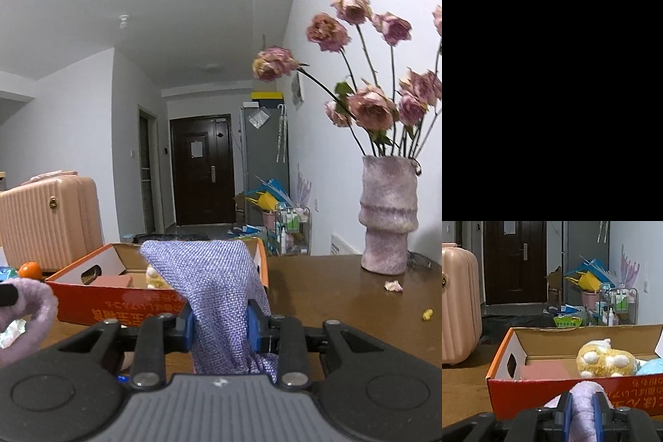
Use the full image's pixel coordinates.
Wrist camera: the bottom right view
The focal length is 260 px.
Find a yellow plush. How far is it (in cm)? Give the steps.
Pixel: (606, 361)
Edges: (575, 360), (634, 356)
Apparent size = sqrt((634 - 575)**2 + (360 - 356)**2) = 59 px
True size ~ 9.9 cm
Distance from the camera = focal length * true size / apparent size = 260 * 9.9 / 59 = 43.6 cm
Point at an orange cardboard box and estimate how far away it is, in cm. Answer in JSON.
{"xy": [645, 395], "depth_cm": 33.2}
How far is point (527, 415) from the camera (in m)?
0.09
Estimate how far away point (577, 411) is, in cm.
12.9
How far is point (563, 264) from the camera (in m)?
3.04
